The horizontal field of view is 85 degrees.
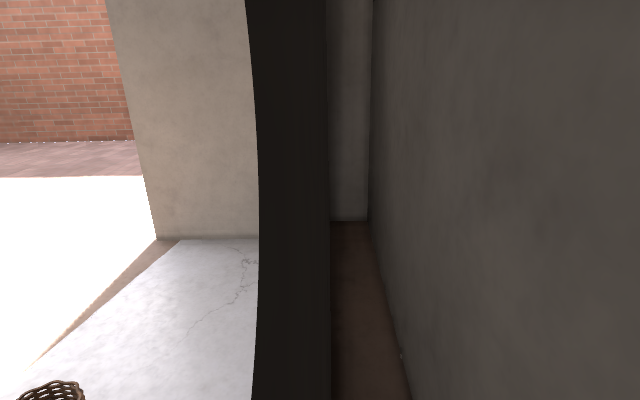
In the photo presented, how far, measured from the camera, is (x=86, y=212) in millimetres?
2054

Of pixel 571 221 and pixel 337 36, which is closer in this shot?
pixel 571 221

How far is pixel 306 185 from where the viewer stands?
60 millimetres

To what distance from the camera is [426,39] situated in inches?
27.05

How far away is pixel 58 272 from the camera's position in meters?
1.442

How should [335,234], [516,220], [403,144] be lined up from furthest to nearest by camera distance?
[335,234]
[403,144]
[516,220]

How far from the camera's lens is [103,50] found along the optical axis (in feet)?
12.479

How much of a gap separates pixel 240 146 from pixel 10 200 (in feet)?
6.140

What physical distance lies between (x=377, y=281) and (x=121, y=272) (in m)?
1.042

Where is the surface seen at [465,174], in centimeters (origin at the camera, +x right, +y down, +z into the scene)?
(21.0, -3.7, 50.1)

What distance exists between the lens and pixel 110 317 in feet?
3.817

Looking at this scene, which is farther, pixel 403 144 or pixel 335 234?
pixel 335 234

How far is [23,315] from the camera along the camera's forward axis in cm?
119.1

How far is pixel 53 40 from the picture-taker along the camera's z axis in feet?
12.394

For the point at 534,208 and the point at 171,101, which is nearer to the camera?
the point at 534,208

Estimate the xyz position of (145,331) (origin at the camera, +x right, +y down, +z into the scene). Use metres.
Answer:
(-0.551, 0.415, 1.097)

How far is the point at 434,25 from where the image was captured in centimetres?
63.4

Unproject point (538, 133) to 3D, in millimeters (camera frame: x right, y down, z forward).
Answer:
(204, -62, 325)

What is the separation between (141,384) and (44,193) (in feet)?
7.001

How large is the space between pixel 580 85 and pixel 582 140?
0.043 m

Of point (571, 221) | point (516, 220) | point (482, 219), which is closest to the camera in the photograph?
point (571, 221)

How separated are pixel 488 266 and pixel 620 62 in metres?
0.266

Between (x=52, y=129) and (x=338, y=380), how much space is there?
4.743 m
